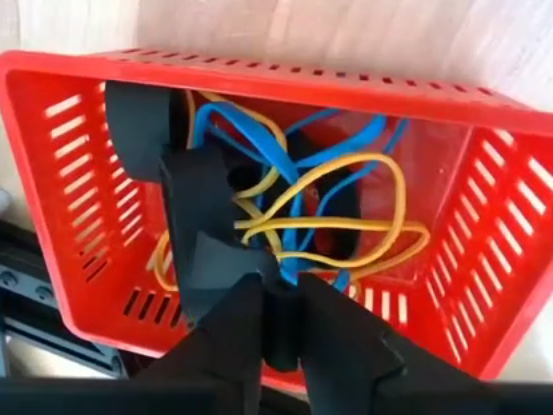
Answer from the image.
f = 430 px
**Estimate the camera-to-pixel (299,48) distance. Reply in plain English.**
About 5.8 inches from the camera.

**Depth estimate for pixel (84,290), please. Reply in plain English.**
I'd estimate 6.4 inches.

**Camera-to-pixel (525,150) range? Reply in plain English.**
Maybe 4.9 inches.

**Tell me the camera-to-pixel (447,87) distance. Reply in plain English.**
That's 5.5 inches.

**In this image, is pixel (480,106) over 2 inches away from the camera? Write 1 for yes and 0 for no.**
1

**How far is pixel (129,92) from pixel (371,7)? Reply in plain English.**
Roughly 3.1 inches.

